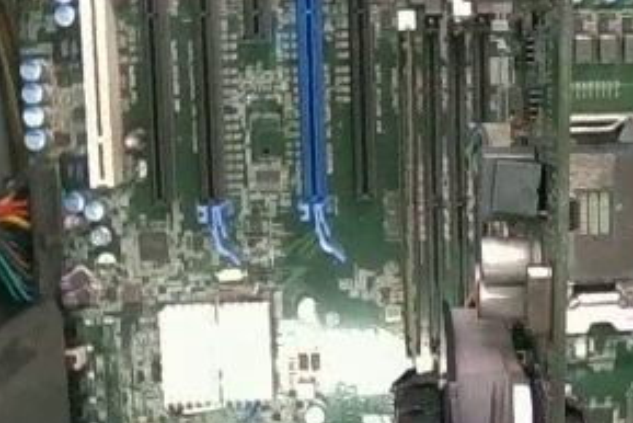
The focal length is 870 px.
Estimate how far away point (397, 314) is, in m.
0.359
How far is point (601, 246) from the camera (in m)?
0.361
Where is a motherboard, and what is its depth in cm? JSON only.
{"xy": [268, 90], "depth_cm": 34.8}
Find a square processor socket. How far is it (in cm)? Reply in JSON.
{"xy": [614, 178], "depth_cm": 35.9}
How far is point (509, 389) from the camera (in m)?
0.127
